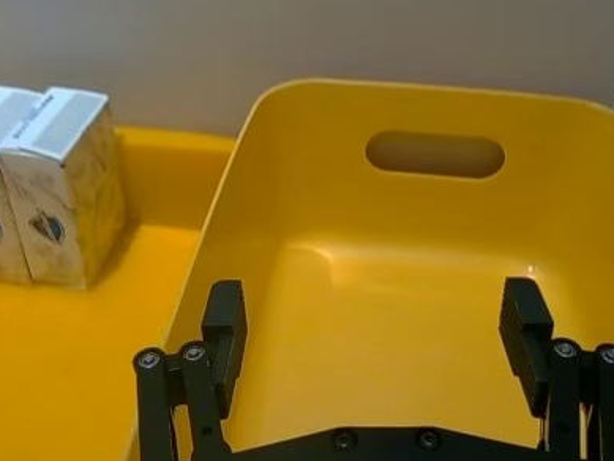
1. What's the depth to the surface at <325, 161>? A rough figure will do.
Approximately 366 mm.
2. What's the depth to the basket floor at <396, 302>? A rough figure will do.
Approximately 378 mm.
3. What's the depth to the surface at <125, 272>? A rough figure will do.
Approximately 387 mm.
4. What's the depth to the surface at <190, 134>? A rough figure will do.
Approximately 377 mm.
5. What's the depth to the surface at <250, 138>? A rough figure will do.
Approximately 310 mm.
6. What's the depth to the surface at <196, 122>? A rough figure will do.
Approximately 380 mm.
